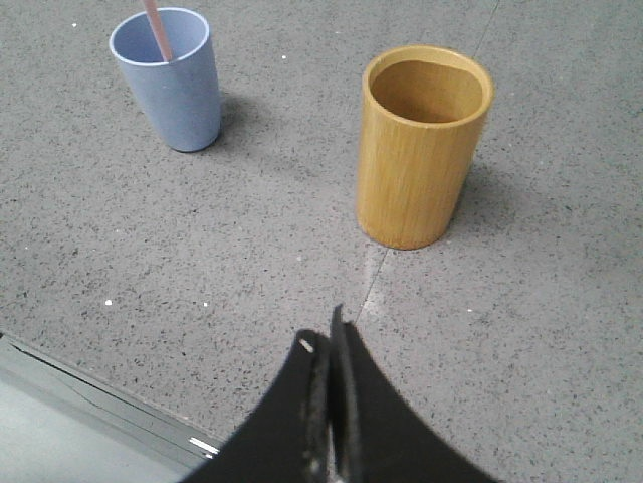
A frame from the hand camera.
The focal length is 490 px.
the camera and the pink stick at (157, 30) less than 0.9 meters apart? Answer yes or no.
yes
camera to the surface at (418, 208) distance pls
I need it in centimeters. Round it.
The camera is 35 centimeters from the surface at (418, 208).
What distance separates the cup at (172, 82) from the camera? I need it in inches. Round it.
15 inches, roughly.
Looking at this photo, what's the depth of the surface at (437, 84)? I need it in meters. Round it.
It's roughly 0.35 meters from the lens.
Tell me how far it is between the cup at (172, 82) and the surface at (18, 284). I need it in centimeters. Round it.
About 20 centimeters, straight-line.
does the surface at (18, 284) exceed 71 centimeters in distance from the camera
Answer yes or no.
no
